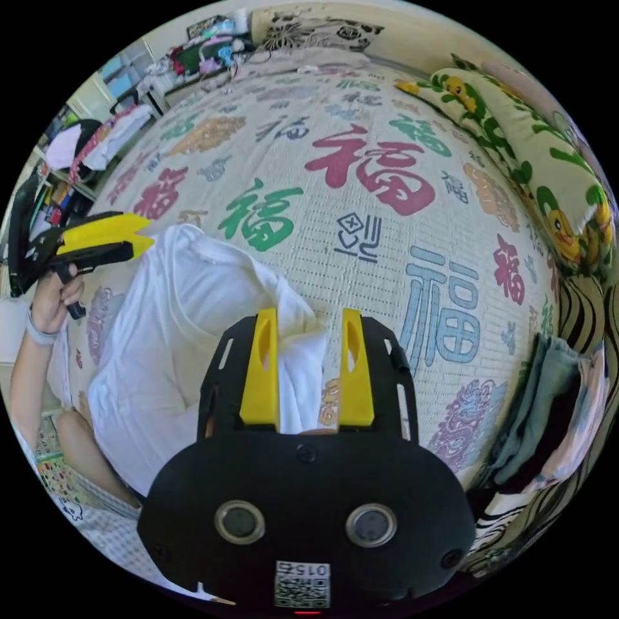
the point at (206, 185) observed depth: 222 millimetres
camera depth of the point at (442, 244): 202 millimetres
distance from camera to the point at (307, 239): 203 millimetres
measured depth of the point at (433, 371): 184 millimetres
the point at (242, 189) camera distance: 214 millimetres
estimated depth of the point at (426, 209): 207 millimetres
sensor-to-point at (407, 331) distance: 190 millimetres
